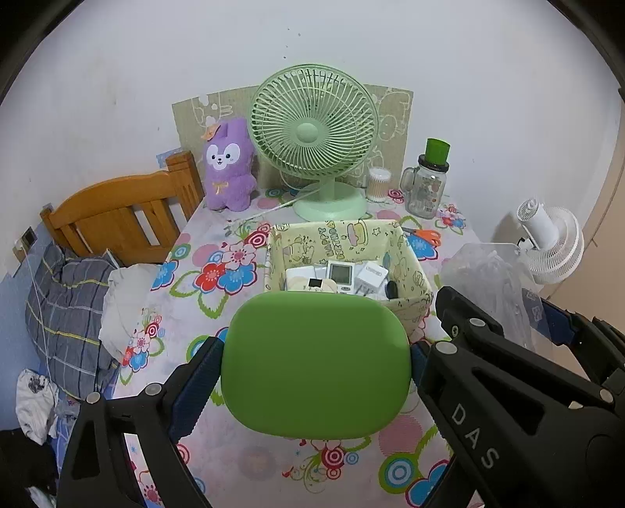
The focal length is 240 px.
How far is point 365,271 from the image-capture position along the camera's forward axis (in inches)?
14.48

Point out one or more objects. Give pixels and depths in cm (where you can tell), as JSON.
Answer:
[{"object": "green desk fan", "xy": [315, 137], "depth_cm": 32.7}, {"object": "wooden headboard", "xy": [117, 211], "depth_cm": 60.1}, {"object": "cotton-swab jar", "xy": [378, 184], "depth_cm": 53.2}, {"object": "green rounded case", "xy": [315, 362], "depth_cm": 10.2}, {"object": "clear box", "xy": [488, 281]}, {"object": "yellow cartoon-print fabric bin", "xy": [414, 270], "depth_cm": 29.3}]

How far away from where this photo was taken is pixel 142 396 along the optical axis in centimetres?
6.1

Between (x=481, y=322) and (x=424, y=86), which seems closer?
(x=481, y=322)

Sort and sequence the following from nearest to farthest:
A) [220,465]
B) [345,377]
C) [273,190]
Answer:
[345,377] → [220,465] → [273,190]

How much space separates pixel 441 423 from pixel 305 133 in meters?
0.38

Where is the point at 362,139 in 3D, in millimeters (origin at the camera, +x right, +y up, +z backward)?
(75, 215, -339)

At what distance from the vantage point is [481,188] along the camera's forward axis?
1.947 ft

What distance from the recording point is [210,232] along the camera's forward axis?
49.8 centimetres

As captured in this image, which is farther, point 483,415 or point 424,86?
point 424,86

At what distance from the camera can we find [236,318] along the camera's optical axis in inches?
4.46

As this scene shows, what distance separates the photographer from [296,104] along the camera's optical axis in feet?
0.94

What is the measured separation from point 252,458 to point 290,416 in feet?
0.70

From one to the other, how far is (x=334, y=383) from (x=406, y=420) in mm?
228

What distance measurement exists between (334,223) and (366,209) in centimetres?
22.6

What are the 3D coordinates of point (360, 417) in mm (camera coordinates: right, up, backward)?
(20, -65, -92)

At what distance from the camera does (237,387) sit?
0.10 meters

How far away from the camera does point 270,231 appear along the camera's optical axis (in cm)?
33.3
